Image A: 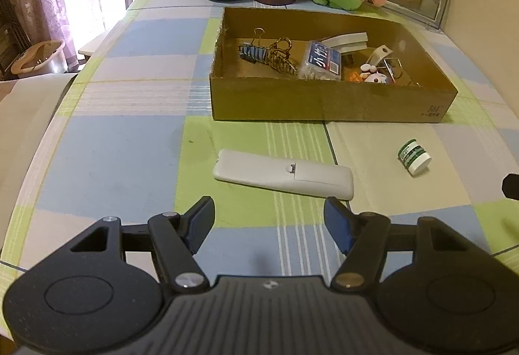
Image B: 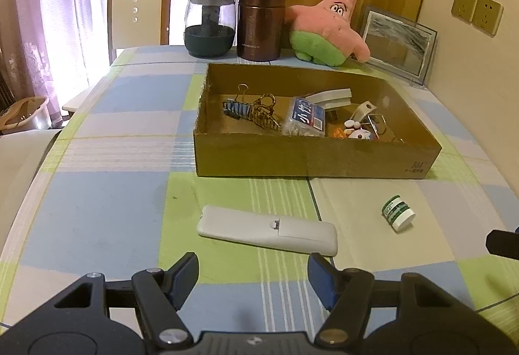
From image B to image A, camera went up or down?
down
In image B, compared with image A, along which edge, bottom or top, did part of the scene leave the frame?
bottom
